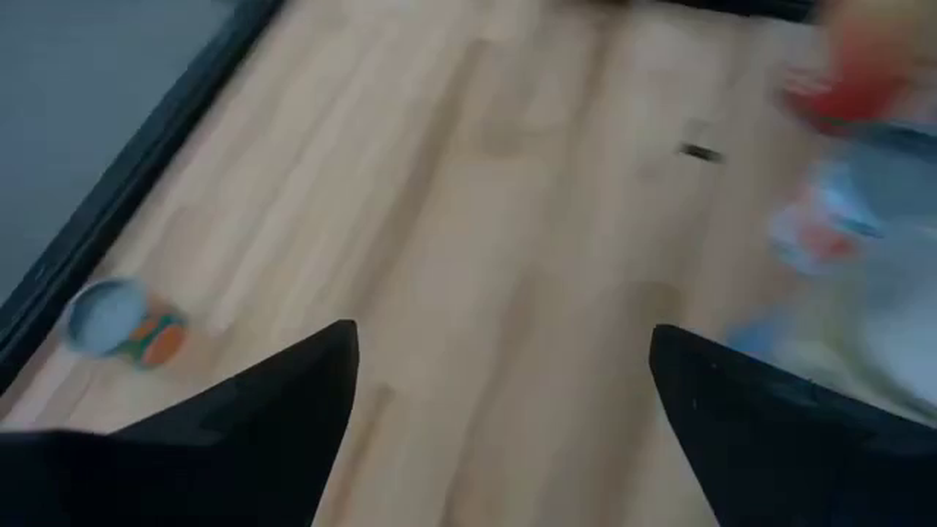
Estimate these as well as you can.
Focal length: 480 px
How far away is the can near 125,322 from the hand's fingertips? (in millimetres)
381
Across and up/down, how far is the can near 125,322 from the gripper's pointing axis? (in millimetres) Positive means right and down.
-281, 110
